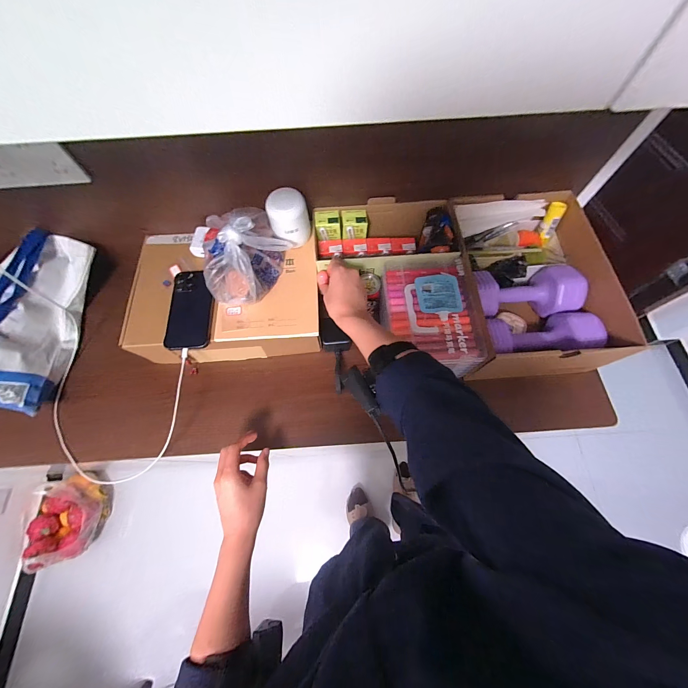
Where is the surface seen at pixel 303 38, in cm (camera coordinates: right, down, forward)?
(-8.0, -59.8, 57.5)

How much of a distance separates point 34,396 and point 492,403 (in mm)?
875

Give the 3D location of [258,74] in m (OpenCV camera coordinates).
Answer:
(-0.166, -0.526, 0.574)

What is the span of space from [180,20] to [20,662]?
7.227ft

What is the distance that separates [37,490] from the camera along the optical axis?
1.279 m

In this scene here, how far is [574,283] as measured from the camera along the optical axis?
1.854 feet

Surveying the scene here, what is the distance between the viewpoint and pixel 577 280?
0.573 metres

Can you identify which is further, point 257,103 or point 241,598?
point 257,103

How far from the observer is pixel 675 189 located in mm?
1355

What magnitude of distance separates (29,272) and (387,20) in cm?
87.0

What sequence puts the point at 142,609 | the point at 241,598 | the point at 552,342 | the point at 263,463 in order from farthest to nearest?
the point at 142,609
the point at 552,342
the point at 263,463
the point at 241,598

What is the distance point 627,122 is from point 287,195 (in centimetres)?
59.8

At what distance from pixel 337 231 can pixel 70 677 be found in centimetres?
208.6

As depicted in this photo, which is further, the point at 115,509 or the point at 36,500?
the point at 115,509

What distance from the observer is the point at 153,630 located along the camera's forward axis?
1475 mm

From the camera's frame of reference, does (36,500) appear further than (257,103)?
Yes

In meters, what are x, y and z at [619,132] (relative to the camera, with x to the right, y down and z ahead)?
(0.485, -0.372, 0.518)

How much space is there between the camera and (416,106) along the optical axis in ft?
2.158

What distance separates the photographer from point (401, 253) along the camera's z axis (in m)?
0.609

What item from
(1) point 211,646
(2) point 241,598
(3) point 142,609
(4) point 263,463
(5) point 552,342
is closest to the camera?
(1) point 211,646

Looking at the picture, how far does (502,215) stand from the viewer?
0.626 m

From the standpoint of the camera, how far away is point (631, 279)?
1.677 meters

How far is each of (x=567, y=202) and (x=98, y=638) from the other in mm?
2397
